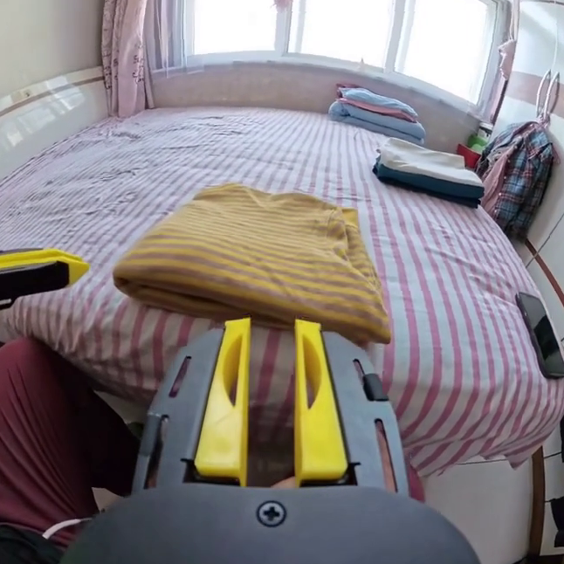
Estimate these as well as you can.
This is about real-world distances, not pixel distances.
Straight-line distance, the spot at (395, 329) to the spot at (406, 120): 78.1 in.
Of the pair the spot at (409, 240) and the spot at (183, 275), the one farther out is the spot at (409, 240).
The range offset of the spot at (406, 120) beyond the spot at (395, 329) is 47.6 in.
